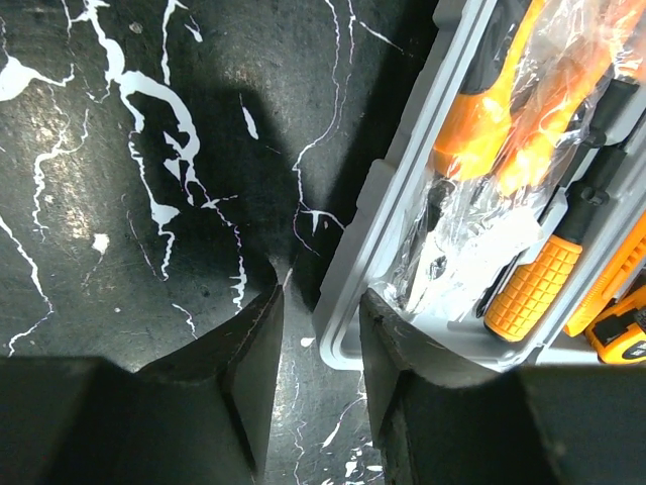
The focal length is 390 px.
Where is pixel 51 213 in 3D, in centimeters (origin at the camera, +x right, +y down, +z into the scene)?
(-7.9, -0.9, 11.3)

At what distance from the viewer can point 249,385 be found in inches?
3.49

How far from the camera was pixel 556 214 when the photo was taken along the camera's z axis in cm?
16.2

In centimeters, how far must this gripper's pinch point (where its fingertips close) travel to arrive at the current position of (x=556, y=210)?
10.4

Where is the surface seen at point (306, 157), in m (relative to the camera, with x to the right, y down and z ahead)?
(-0.006, -0.030, 0.133)

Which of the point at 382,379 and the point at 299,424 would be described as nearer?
the point at 382,379

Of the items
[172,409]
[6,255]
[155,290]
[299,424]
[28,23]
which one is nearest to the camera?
[172,409]

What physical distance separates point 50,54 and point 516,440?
0.406 feet

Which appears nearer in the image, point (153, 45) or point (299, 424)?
point (153, 45)

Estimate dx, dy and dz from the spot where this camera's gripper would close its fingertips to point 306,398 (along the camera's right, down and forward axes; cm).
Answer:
(-0.7, 5.4, 4.0)

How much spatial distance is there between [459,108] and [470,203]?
0.03 metres

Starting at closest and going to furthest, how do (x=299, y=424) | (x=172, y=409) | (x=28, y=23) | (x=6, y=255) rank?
(x=172, y=409)
(x=28, y=23)
(x=6, y=255)
(x=299, y=424)

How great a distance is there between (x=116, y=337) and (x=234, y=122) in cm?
8.6

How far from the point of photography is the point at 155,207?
12.3 centimetres

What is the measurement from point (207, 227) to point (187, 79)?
46 millimetres

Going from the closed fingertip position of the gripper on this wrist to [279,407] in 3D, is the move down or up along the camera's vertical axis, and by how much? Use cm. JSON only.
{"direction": "down", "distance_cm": 5.7}

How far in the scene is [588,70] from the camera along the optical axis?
125 millimetres

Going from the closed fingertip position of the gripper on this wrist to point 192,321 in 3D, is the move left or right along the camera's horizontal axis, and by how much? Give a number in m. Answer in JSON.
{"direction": "left", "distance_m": 0.047}

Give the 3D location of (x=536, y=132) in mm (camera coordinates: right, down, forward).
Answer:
(71, -38, 131)

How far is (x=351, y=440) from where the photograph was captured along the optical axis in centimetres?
21.9

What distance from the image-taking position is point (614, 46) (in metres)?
0.12

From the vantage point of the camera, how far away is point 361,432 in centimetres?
22.0

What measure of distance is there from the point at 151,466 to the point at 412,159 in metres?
0.10

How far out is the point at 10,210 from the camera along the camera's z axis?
4.28 inches

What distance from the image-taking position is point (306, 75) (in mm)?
120

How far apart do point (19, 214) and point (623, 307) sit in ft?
0.87

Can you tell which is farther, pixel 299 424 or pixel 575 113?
pixel 299 424
